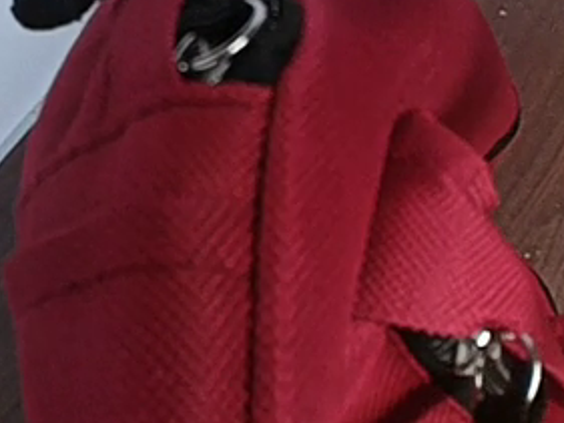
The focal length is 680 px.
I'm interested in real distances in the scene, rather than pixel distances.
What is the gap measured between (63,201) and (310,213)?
0.095 feet

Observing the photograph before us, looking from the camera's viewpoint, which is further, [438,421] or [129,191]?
[438,421]

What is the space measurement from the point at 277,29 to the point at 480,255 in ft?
0.12

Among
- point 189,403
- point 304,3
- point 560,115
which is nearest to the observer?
point 189,403

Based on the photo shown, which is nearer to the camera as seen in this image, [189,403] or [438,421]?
[189,403]

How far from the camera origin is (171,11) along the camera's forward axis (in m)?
0.07

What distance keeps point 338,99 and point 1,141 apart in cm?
59.0

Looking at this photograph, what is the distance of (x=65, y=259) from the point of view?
0.07 m

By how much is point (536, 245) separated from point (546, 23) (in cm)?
19.3

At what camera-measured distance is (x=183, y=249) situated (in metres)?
0.06

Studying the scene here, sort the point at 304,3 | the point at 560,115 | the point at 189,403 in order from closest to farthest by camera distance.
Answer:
the point at 189,403 → the point at 304,3 → the point at 560,115

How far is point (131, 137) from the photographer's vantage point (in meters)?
0.07

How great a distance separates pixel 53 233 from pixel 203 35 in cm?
2.8

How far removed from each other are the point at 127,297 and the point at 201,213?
1.0 centimetres

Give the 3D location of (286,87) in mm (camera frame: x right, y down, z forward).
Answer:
(1, -13, 69)

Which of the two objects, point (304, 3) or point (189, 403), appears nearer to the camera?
point (189, 403)

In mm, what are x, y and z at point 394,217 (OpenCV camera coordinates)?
(14, 1, 81)

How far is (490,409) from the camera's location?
8.9cm

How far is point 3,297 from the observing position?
50.0 centimetres

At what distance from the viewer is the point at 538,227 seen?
417 mm

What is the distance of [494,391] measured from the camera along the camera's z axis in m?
0.09

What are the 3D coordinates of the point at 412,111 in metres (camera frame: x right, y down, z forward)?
(0.018, -0.014, 0.091)

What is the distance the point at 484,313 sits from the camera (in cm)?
8.3
